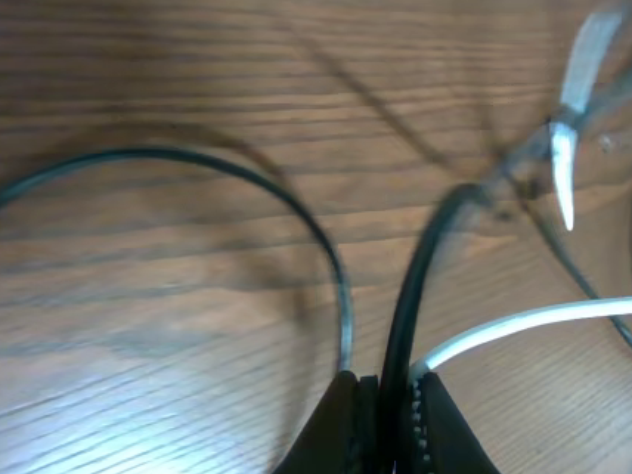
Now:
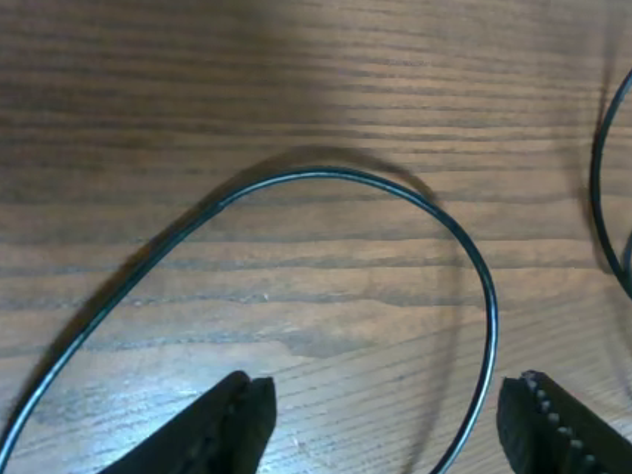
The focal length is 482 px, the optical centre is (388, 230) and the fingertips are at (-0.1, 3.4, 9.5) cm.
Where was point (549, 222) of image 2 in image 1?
[412, 189]
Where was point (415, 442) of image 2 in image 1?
[281, 433]
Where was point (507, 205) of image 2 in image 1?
[364, 175]
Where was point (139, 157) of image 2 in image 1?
out of view
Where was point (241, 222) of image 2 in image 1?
[35, 216]
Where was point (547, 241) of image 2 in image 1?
[413, 209]
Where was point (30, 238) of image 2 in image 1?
out of view
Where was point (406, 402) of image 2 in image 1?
[268, 392]
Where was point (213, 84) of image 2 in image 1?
out of view
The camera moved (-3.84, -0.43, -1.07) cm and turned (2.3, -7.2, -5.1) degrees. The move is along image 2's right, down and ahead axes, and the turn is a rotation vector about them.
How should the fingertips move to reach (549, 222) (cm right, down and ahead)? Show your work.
Match in image 1: (412, 189)
Lens distortion: small
Corrected for the turn = (412, 189) rotated by (-2.3, 7.2, 5.1) degrees = (476, 213)
Shift in x = 476 − 549 = -73 px
Pixels from centre = 476 − 388 = 88 px
Depth = (focal length × move right − pixels from centre × move ahead) ÷ shift = (482 × (-3.84) − 88 × (-1.07)) ÷ (-73) = (-1850.88 − (-94.16)) ÷ (-73) = -1756.72 ÷ (-73) = 24.1 cm
Right of the camera = (x − centre x) × depth ÷ focal length = (549 − 388) × 24.1 ÷ 482 = 8.1 cm
Down from the camera = (y − centre y) × depth ÷ focal length = (222 − 230) × 24.1 ÷ 482 = -0.4 cm
Offset = (right, down, depth) − fingertips = (8.1, -0.4, 24.1) − (-0.1, 3.4, 9.5) = (8.2, -3.8, 14.6) cm
If I closed now, would that point be between the fingertips? no
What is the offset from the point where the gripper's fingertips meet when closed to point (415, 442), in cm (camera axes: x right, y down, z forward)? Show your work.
Match in image 1: (281, 433)
Lens distortion: small
Corrected for the turn = (281, 433) rotated by (-2.3, 7.2, 5.1) degrees = (324, 444)
Shift in x = 324 − 415 = -91 px
Pixels from centre = 324 − 388 = -64 px
Depth = (focal length × move right − pixels from centre × move ahead) ÷ shift = (482 × (-3.84) − (-64) × (-1.07)) ÷ (-91) = (-1850.88 − 68.48) ÷ (-91) = -1919.36 ÷ (-91) = 21.1 cm
Right of the camera = (x − centre x) × depth ÷ focal length = (415 − 388) × 21.1 ÷ 482 = 1.2 cm
Down from the camera = (y − centre y) × depth ÷ focal length = (442 − 230) × 21.1 ÷ 482 = 9.3 cm
Offset = (right, down, depth) − fingertips = (1.2, 9.3, 21.1) − (-0.1, 3.4, 9.5) = (1.3, 5.9, 11.6) cm
If I closed now, would that point be between the fingertips? no
